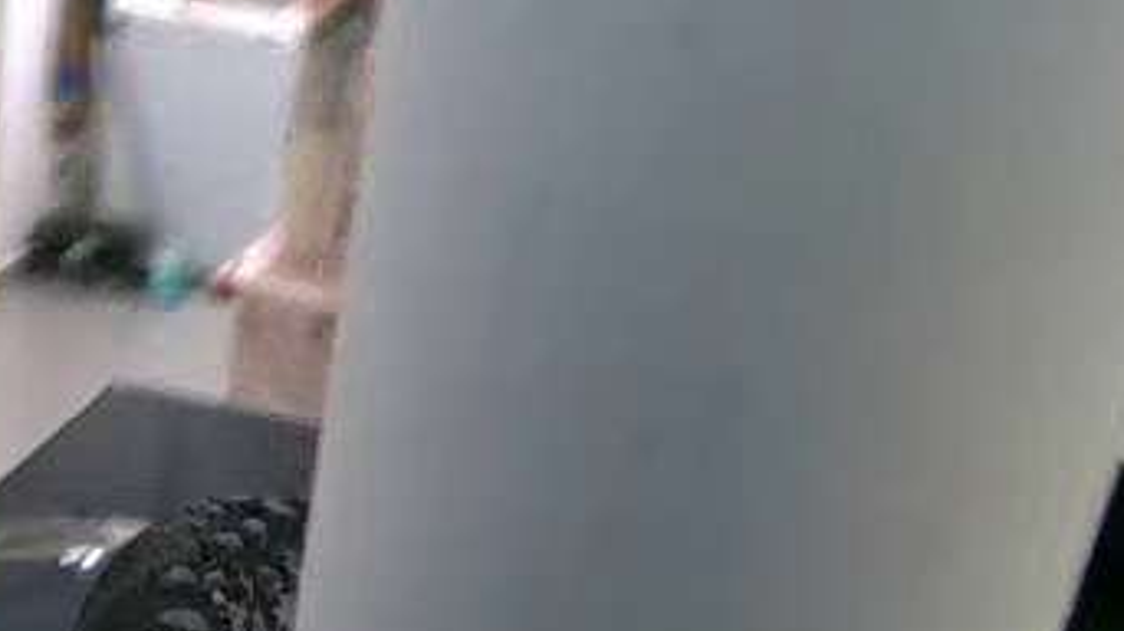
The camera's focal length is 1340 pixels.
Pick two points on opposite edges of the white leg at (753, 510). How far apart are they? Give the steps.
Actual size: about 3.3 cm
Edge pixels: (323, 447), (1084, 559)
Apparent size = sqrt((1084 - 323)^2 + (559 - 447)^2) = 769 px
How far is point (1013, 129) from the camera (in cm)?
4.9
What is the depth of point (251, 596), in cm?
7.6
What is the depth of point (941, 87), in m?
0.048
